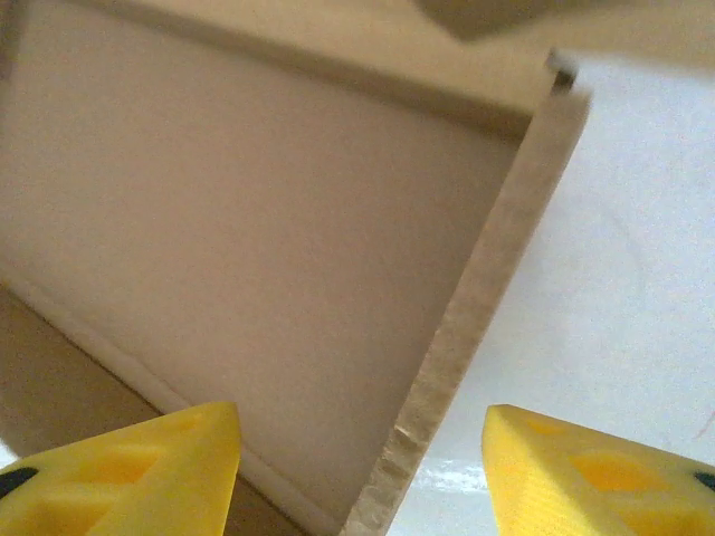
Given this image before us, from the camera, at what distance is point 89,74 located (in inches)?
8.62

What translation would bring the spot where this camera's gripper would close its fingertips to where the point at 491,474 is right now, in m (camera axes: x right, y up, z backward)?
(0.027, -0.009, 0.004)

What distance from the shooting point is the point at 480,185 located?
162 mm

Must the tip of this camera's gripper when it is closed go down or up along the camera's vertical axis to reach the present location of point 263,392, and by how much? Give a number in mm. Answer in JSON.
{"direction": "down", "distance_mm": 22}

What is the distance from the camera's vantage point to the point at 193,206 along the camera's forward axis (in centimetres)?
20.5

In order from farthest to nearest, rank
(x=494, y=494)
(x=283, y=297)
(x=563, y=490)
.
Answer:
1. (x=283, y=297)
2. (x=494, y=494)
3. (x=563, y=490)

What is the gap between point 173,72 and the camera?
0.670 feet

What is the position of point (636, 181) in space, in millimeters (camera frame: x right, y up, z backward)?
(97, 30, -151)

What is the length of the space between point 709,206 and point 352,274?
0.127 metres

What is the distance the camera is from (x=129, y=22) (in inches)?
8.27

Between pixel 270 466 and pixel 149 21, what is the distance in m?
0.214

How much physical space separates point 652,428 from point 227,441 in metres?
0.148

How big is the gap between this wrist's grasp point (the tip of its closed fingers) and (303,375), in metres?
0.100

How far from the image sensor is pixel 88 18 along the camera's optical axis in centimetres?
21.7

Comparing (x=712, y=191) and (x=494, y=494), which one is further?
(x=712, y=191)

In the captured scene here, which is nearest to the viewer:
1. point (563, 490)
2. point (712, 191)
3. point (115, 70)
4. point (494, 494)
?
point (563, 490)

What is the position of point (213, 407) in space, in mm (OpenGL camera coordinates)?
(-28, -28, -87)

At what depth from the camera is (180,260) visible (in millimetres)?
208

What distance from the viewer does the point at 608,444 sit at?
7.2 cm

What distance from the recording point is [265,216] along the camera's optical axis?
193 millimetres

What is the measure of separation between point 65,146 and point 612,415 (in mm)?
280

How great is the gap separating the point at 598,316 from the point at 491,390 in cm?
4.8

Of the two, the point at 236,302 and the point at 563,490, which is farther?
the point at 236,302

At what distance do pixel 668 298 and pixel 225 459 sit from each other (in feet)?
0.494

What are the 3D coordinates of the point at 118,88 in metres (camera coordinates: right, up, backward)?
(-0.117, 0.088, -0.214)

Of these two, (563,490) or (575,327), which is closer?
(563,490)

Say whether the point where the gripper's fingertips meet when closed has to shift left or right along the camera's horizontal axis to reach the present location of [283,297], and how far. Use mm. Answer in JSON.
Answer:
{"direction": "left", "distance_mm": 33}
